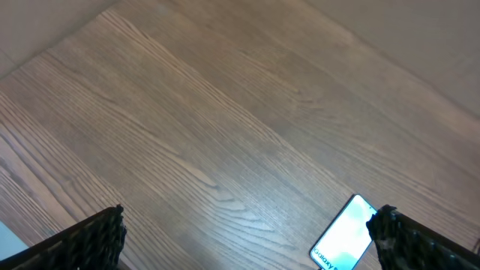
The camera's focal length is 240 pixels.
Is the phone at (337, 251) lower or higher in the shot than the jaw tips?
The phone at (337, 251) is lower in the shot.
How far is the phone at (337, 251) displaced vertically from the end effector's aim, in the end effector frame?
Should be 31.8 cm down.
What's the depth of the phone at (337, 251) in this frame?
Close to 44.8 cm.
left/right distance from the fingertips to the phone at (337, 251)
Probably 18.0 cm to the right.
